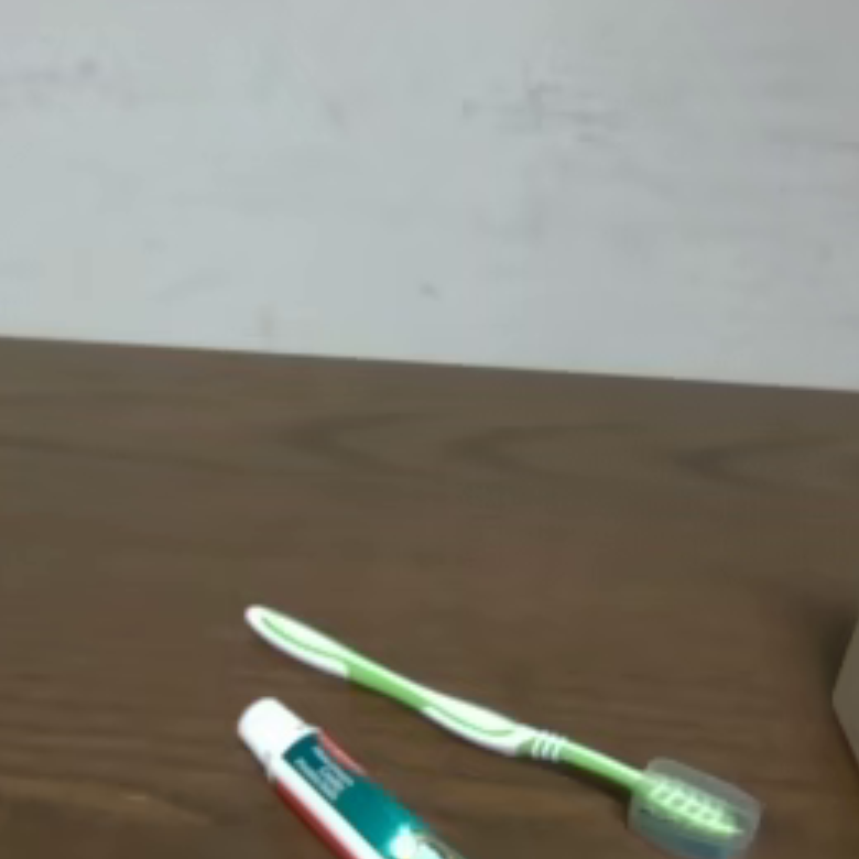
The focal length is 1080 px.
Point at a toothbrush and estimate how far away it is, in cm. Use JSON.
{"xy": [695, 811], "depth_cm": 31.7}
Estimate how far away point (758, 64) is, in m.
0.535
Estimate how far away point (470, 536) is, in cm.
46.5
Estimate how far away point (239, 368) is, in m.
0.590
